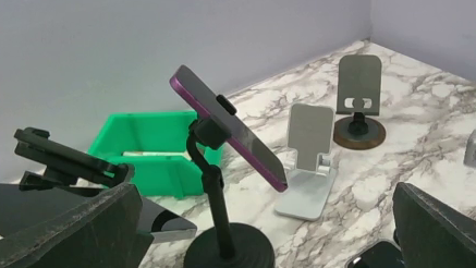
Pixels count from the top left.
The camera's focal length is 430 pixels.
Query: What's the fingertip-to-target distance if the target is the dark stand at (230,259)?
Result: Approximately 390 millimeters.
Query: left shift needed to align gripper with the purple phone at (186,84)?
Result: Yes.
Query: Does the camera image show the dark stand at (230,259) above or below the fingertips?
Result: Below.
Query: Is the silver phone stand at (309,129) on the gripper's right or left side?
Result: Right.
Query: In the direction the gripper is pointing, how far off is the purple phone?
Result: Approximately 194 millimeters.
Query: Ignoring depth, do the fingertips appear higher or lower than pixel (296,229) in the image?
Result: Higher.
